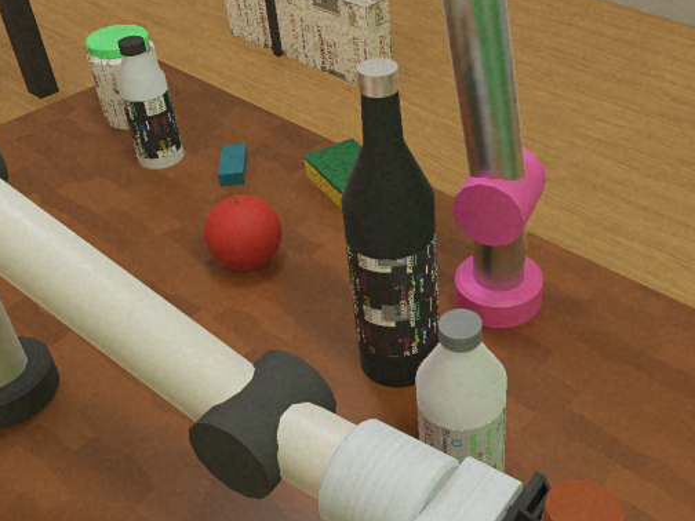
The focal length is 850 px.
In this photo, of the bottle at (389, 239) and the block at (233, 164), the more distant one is the block.
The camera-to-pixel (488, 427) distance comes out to 60.1 cm.
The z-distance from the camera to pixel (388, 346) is 74.3 cm.
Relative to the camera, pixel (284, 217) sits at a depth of 100.0 cm.
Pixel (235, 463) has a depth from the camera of 56.7 cm.
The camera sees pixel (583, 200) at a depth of 232.3 cm.
